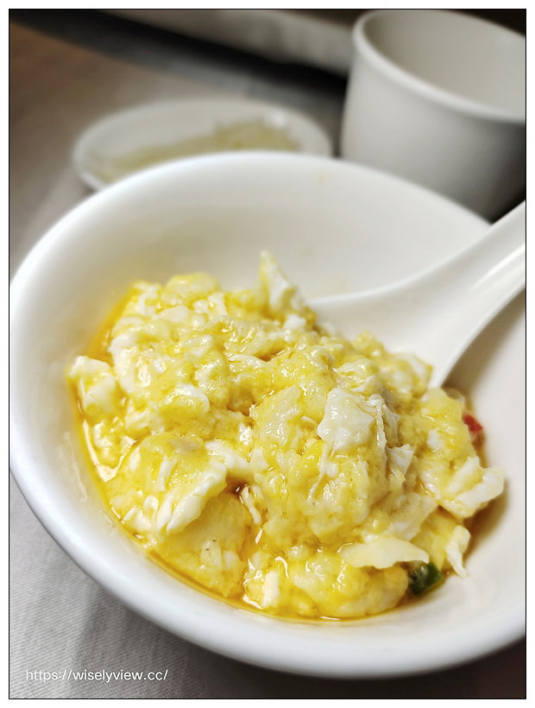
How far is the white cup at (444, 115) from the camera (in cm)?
19.2
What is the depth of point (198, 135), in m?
0.194
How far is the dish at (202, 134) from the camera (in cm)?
20.6
